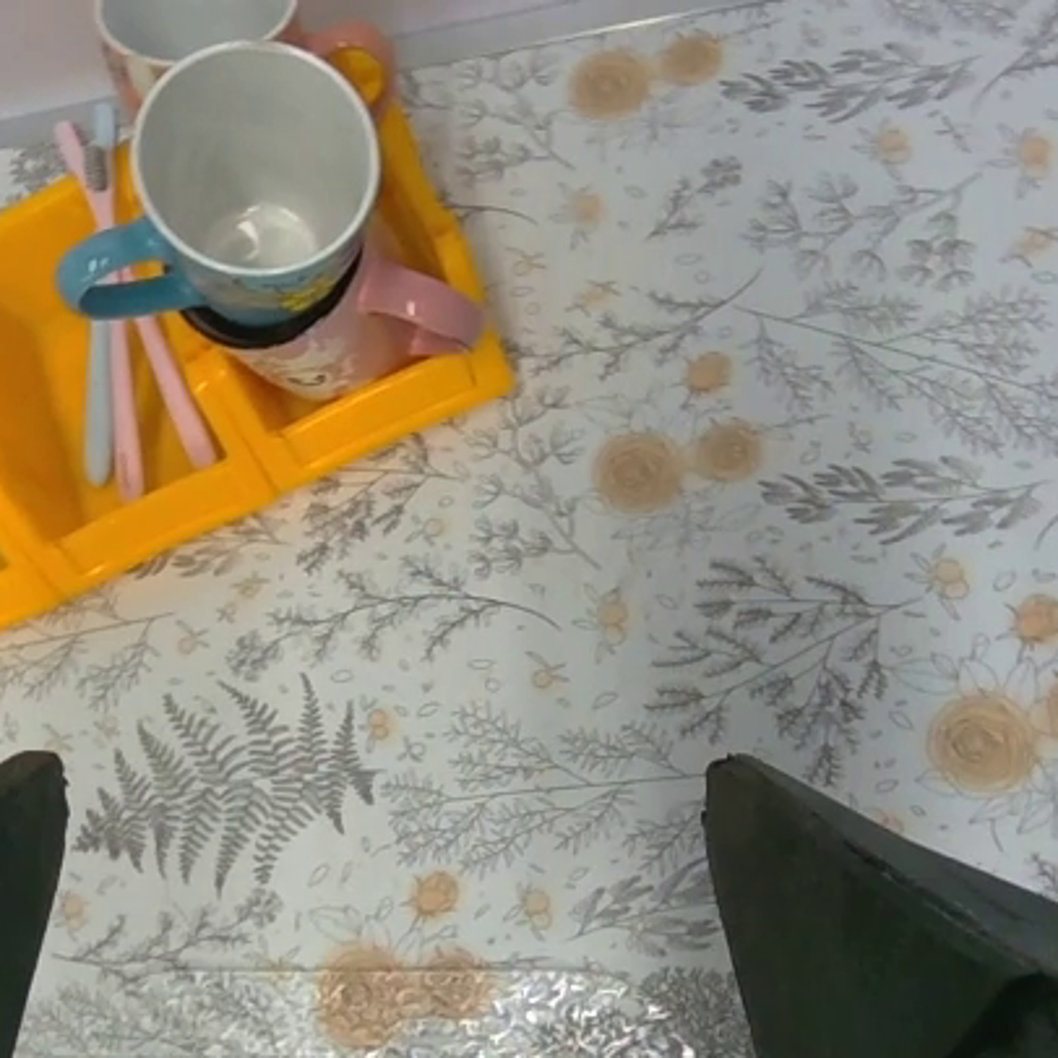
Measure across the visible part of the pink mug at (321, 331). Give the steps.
True size ≈ 9.1 cm
Endpoints: (239, 361), (450, 286)
Size in pixels = sqrt((450 - 239)^2 + (361 - 286)^2) = 224 px
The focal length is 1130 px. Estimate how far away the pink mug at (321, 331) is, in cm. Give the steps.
Depth = focal length * true size / size in pixels = 1130 * 9.1 / 224 = 45.9 cm
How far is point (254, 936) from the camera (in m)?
0.526
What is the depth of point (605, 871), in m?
0.487
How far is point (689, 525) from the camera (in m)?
0.506
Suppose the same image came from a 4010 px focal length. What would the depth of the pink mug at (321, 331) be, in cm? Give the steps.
Depth = focal length * true size / size in pixels = 4010 * 9.1 / 224 = 162.9 cm
